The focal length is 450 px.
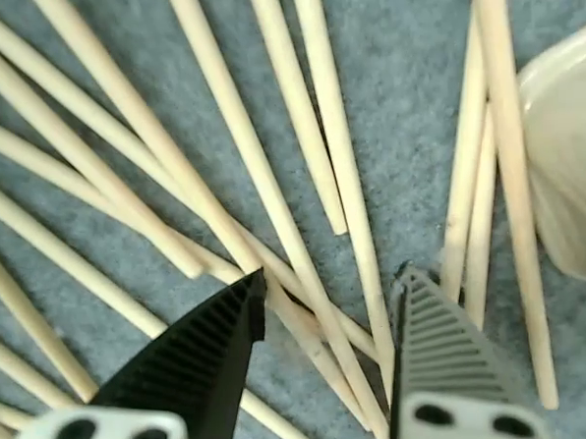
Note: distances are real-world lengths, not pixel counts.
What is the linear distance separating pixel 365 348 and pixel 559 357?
0.222 feet

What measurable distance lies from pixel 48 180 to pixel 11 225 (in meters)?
0.02

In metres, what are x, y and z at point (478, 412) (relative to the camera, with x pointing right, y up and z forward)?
(0.031, -0.032, 0.076)

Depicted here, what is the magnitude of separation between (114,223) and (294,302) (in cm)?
6.8

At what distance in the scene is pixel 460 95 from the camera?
0.427ft

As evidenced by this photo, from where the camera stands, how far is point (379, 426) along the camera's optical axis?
0.17 metres

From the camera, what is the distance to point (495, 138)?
0.419 ft

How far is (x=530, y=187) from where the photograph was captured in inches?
5.16

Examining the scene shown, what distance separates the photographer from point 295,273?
0.497 ft

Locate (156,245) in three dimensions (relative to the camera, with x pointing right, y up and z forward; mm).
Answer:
(-45, -9, 148)

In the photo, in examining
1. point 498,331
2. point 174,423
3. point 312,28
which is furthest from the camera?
point 498,331

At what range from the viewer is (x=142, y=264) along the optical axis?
160 millimetres

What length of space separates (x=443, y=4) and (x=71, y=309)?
16.1 centimetres

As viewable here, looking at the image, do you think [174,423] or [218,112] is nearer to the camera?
[174,423]

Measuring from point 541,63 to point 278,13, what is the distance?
0.230 feet

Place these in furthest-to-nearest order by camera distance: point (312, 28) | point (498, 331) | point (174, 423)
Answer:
point (498, 331) → point (312, 28) → point (174, 423)

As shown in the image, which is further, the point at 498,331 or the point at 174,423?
the point at 498,331

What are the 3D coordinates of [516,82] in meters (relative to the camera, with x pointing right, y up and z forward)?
(0.059, 0.036, 0.119)

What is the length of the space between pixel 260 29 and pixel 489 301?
0.12 m

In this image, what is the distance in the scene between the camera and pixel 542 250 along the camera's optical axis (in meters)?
0.14

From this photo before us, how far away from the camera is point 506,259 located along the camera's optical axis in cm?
14.8

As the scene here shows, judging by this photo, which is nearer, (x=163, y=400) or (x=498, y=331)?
(x=163, y=400)

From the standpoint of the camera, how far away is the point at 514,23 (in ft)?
0.39
